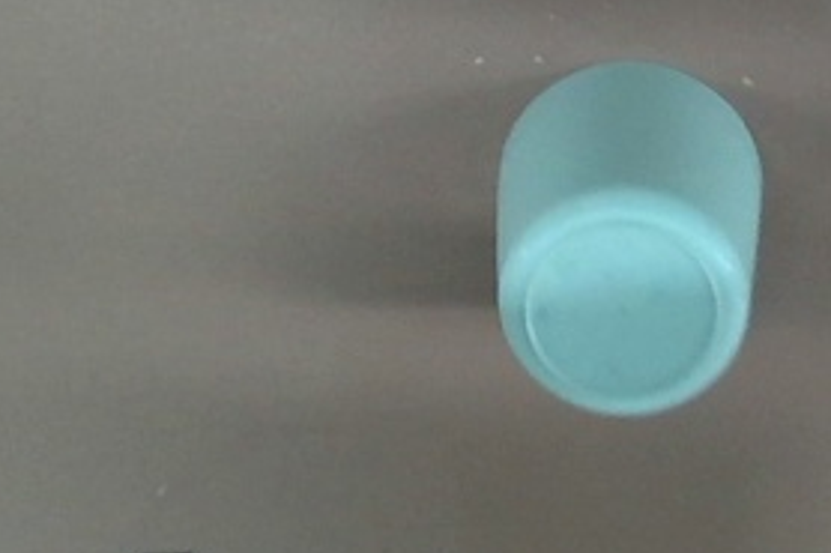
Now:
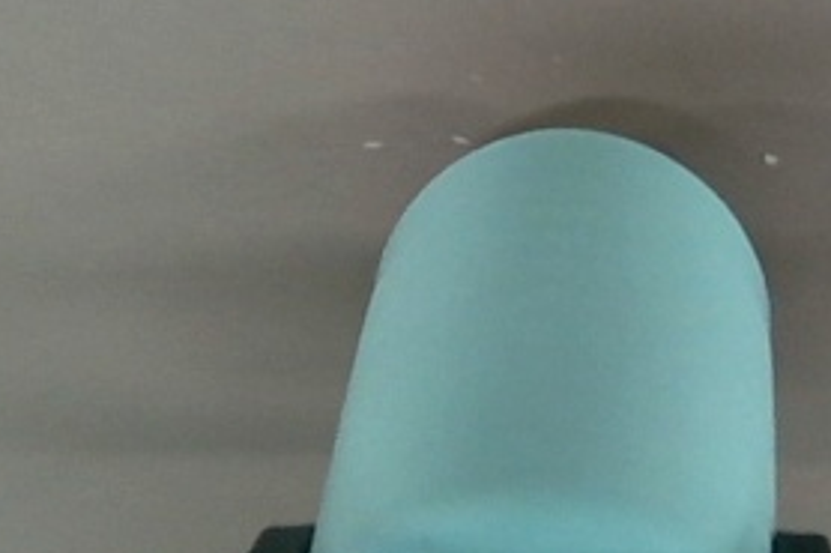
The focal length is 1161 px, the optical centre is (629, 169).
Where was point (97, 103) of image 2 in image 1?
[297, 22]
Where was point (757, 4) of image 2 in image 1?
out of view
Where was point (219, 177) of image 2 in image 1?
[374, 78]
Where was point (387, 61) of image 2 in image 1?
[494, 1]
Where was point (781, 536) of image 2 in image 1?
on the gripper
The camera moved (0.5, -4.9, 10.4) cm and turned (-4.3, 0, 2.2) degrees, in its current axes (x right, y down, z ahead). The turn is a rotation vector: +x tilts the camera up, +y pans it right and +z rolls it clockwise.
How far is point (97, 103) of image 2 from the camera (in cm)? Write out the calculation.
Same point in image 1: (297, 22)
Lens distortion: small
With the camera's turn undone = (297, 22) rotated by (4.3, 0, -2.2) degrees = (286, -54)
Parallax in x = 286 - 97 = 189 px
Pixels from centre = 286 - 629 = -343 px
Depth = (focal length * move right - pixels from centre * move ahead) / parallax = (1161 * 0.5 - (-343) * 10.4) / 189 = (580.5 - (-3567.2)) / 189 = 4147.7 / 189 = 21.9 cm
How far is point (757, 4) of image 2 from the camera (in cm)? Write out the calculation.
Same point in image 1: out of view, so can't triangulate
Depth by eye ≈ 20.9 cm
